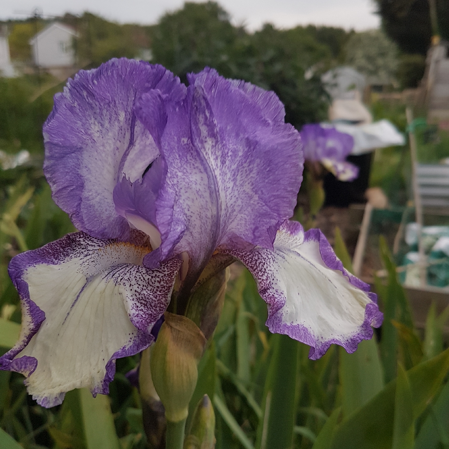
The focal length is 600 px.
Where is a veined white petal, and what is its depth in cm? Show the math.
Position in the image: (310, 291)
Edges: (255, 248), (360, 340)
Size in the image = √((360 - 255)² + (340 - 248)²) = 140 px
Actual size ≈ 5.6 cm
Depth = focal length × actual size / size in the image = 600 × 5.6 / 140 = 24.0 cm
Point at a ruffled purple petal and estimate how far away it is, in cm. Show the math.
Position in the image: (223, 169)
Edges: (195, 277), (241, 82)
Size in the image = √((241 - 195)² + (277 - 82)²) = 200 px
Actual size ≈ 7.9 cm
Depth = focal length × actual size / size in the image = 600 × 7.9 / 200 = 23.7 cm
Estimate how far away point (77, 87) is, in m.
0.239
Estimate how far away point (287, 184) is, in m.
0.242
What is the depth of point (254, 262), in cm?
24.4
